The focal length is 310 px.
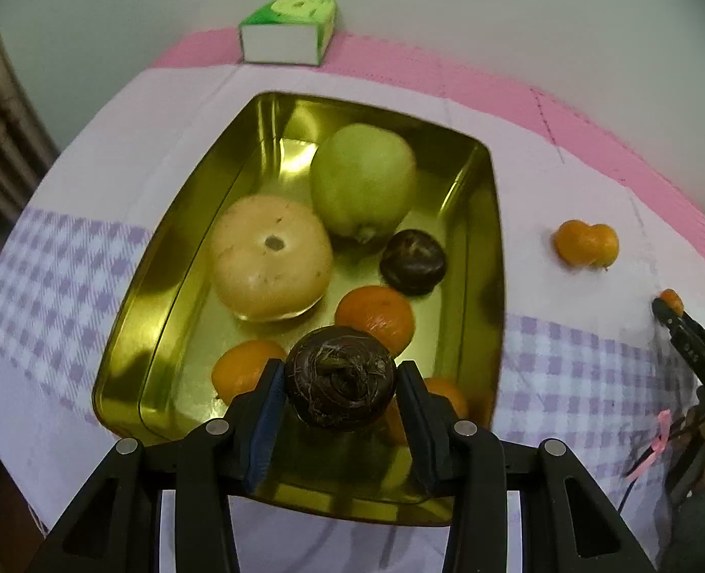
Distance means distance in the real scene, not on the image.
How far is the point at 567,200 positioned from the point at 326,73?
29.5 cm

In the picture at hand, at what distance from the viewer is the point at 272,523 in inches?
4.96

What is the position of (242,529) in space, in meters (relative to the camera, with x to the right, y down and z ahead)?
(-0.057, 0.130, 0.121)

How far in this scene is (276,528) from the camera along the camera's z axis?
0.12m

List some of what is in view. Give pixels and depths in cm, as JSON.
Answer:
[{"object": "pale round fruit", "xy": [270, 258], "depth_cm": 13.8}, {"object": "gold tin", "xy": [156, 329], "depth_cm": 14.9}, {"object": "dark brown round fruit", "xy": [340, 382], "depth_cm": 10.1}, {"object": "green pear", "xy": [364, 179], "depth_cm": 15.6}]

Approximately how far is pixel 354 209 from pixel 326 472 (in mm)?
140

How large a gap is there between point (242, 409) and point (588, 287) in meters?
0.28

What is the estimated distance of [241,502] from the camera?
12.8 centimetres

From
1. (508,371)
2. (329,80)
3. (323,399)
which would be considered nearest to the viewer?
(323,399)

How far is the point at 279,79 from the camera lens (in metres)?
0.28

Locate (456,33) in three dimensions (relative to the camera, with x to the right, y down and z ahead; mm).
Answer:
(154, -359, 318)

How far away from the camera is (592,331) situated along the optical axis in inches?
7.83

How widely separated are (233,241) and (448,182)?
0.581 feet

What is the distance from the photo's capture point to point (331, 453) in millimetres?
146

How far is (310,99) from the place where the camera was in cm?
19.4

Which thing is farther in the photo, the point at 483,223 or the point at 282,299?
the point at 483,223

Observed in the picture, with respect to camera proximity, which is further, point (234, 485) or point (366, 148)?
point (366, 148)

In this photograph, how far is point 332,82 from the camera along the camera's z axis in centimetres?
28.6
